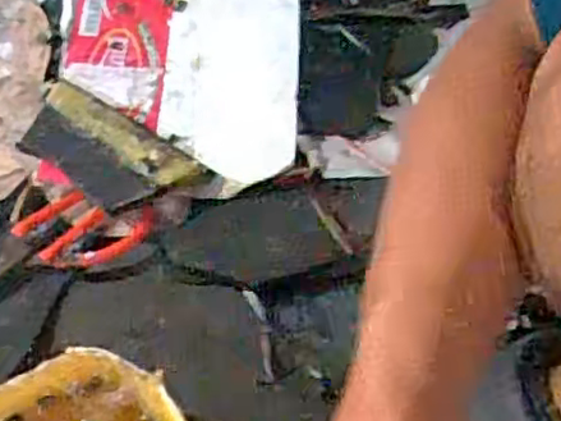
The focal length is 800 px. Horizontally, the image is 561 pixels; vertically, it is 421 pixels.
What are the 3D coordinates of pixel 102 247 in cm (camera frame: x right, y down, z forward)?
(-13.2, 2.8, 58.8)

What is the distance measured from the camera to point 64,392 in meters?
0.474

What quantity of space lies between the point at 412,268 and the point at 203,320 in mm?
270

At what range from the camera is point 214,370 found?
1.830 feet

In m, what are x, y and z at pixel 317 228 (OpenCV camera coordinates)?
(0.025, 0.013, 0.618)

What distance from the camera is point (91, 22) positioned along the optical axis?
2.299 feet

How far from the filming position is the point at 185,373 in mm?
555

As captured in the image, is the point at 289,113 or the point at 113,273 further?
the point at 289,113

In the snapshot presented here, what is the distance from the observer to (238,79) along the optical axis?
69.3cm

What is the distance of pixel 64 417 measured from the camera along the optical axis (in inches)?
18.54

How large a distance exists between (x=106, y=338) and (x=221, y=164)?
0.168 metres

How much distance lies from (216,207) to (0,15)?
30.0cm

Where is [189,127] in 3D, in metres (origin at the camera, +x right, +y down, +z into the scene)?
(-0.075, -0.069, 0.663)

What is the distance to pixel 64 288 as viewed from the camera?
1.875 ft

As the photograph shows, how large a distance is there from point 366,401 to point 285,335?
0.923 ft

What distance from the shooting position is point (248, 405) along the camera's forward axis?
550 mm

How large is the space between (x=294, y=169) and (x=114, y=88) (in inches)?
6.62

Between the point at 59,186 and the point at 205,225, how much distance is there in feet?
0.390

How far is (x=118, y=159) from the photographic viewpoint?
61.6cm
